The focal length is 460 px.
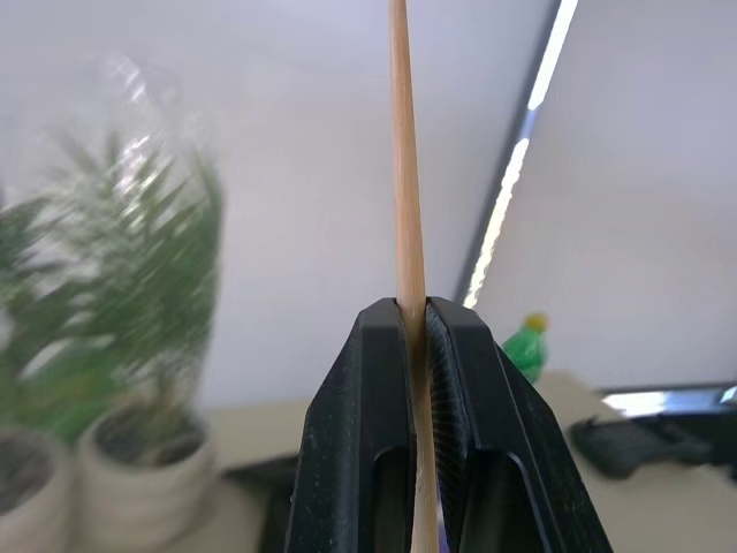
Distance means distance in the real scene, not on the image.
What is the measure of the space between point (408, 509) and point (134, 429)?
0.351 m

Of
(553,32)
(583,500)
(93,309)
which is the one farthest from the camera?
(553,32)

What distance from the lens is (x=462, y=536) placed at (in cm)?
6.6

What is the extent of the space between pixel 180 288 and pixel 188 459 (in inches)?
5.48

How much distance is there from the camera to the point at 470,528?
0.211 ft

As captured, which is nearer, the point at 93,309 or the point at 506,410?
the point at 506,410

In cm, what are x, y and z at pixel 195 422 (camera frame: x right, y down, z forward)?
(-14.6, 11.9, 38.2)

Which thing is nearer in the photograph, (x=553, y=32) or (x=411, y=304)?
(x=411, y=304)

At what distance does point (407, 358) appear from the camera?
72mm

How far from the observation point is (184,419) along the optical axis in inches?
14.74

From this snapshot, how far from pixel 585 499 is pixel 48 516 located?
375mm

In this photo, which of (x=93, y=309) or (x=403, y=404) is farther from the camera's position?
(x=93, y=309)

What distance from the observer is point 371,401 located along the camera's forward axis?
0.208 ft

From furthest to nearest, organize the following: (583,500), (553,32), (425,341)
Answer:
(553,32)
(425,341)
(583,500)

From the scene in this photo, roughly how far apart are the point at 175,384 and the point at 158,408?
23 millimetres

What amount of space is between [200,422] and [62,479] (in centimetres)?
10.2

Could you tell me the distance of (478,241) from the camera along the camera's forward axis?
35.76 inches

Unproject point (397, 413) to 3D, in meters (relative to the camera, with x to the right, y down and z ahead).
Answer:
(0.004, 0.018, 0.062)

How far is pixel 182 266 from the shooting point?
0.323 meters

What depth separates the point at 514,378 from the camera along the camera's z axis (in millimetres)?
71

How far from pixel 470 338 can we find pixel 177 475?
357 millimetres

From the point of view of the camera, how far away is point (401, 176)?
0.104m

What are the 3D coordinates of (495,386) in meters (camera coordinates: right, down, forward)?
(0.019, 0.016, 0.067)
